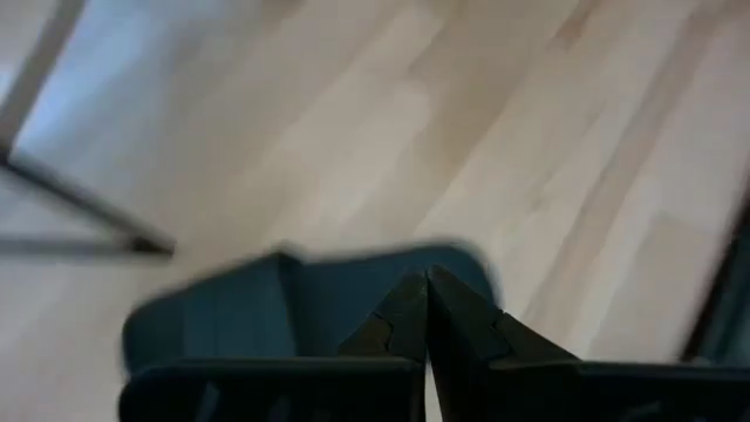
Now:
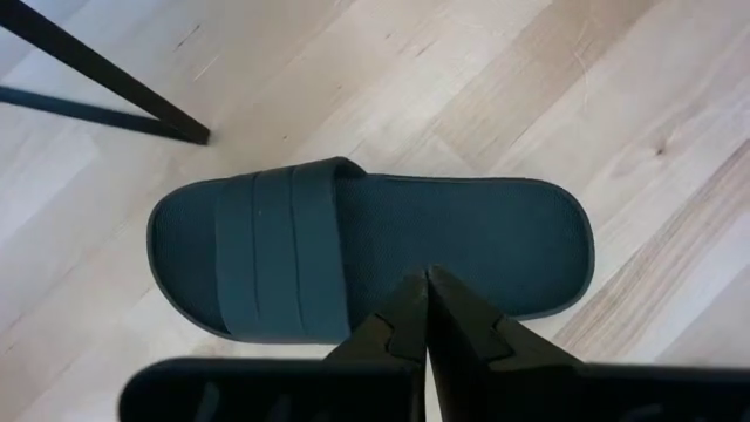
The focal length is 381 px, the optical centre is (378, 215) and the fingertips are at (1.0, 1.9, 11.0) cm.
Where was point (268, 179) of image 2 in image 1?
[223, 280]
